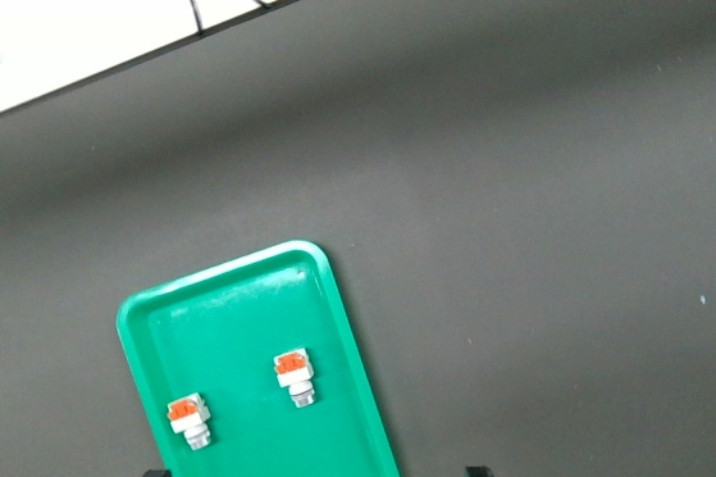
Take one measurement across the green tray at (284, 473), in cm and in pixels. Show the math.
Actual size ≈ 26.4 cm
Edge pixels: (155, 437), (363, 367)
Size in pixels = sqrt((363 - 155)^2 + (437 - 367)^2) = 219 px
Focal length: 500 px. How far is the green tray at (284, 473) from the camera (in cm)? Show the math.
Depth = focal length * actual size / size in pixels = 500 * 26.4 / 219 = 60.3 cm
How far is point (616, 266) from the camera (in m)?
0.56
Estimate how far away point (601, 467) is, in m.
0.58
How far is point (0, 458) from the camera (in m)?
0.64
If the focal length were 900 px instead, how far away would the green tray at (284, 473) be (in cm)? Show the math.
Depth = focal length * actual size / size in pixels = 900 * 26.4 / 219 = 108.5 cm
